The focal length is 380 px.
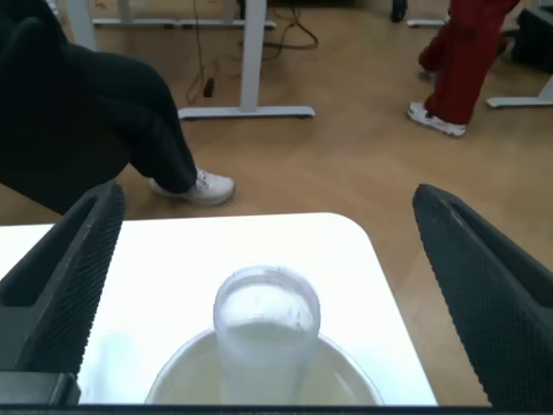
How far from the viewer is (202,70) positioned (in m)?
1.864

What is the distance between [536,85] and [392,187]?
1.269 m

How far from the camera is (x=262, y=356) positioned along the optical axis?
0.125 m

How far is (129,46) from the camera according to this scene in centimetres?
196.0

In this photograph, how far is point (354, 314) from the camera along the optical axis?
244 mm

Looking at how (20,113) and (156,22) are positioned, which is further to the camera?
(156,22)

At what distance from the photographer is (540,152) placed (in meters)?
1.661

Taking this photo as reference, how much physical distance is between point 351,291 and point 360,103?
1.660m

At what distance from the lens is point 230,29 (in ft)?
7.270

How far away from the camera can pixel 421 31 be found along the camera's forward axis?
2420 millimetres

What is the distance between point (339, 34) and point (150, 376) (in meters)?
2.417

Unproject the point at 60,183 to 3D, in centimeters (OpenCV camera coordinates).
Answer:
(-43.7, -4.8, 71.6)

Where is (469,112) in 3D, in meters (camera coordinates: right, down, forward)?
(0.793, -0.393, 1.624)

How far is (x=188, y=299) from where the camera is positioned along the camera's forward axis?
235 millimetres

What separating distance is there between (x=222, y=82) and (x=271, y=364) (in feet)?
5.991

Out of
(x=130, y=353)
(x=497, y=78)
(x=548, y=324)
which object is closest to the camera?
(x=548, y=324)

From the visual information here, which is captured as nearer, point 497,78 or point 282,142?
point 282,142
